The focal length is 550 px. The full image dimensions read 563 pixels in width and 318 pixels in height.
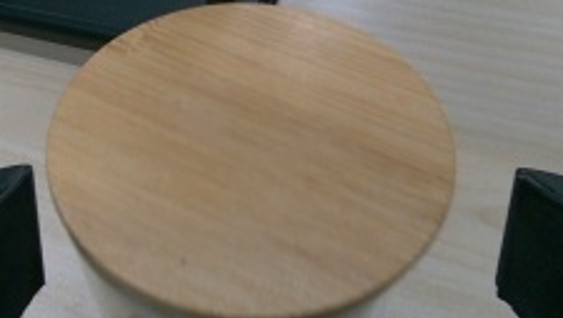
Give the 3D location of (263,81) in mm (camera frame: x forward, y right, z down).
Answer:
(99, -3, -14)

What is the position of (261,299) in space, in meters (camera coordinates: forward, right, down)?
(0.074, -0.003, 0.019)

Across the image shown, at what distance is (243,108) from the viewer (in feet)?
0.309

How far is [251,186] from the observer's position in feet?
0.276

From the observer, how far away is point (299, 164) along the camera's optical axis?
8.8cm

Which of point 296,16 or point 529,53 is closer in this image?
point 296,16

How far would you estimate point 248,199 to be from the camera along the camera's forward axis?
83 millimetres

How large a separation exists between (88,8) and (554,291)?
0.682 feet

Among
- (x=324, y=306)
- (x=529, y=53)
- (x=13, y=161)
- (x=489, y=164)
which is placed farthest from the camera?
(x=529, y=53)

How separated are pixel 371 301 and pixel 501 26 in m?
0.218

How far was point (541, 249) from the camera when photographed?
3.61 inches

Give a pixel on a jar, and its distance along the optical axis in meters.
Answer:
[251,164], 0.087 meters

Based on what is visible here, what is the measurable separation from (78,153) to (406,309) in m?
0.118

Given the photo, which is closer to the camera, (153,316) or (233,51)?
(153,316)

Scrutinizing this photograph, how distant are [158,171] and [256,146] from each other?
0.65 inches

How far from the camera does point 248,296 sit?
73 mm

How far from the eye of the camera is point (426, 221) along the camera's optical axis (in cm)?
8.4

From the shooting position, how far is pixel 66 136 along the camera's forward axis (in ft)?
0.284
